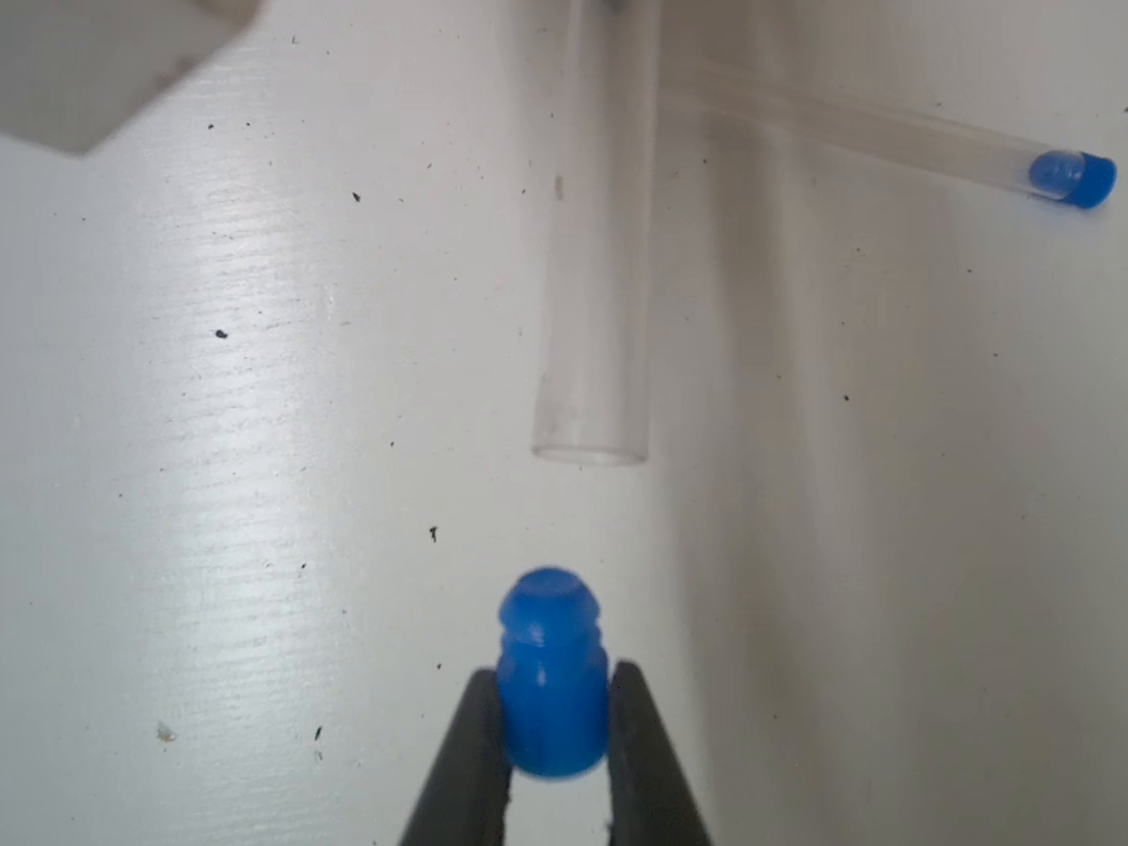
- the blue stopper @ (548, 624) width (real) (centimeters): 1.6
